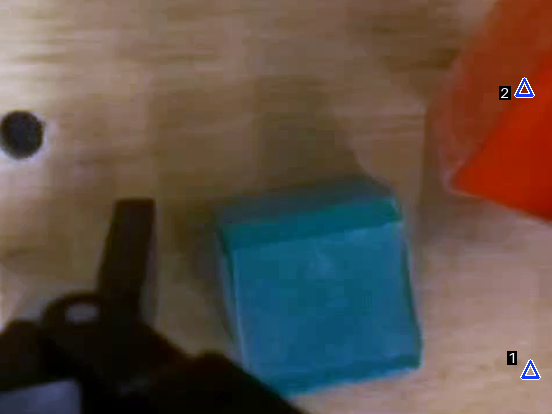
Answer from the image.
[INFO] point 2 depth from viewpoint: 13.2 centimeters
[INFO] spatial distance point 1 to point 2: 8.1 centimeters
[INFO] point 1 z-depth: 19.0 centimeters
